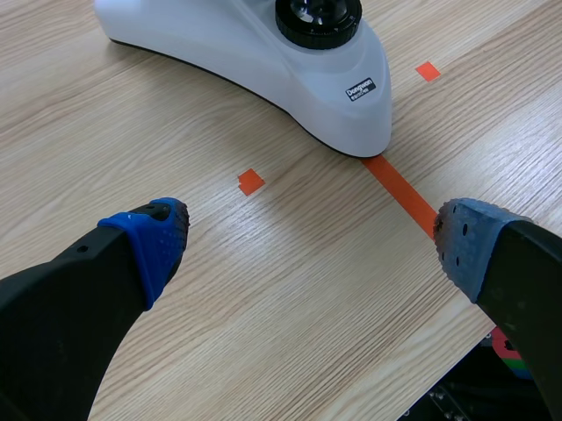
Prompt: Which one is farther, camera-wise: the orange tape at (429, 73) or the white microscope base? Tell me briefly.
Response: Looks like the orange tape.

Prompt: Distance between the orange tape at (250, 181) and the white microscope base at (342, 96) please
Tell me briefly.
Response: Around 3.9 inches, point to point.

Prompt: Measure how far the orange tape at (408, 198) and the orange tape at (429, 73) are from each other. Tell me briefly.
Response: Approximately 5.7 inches.

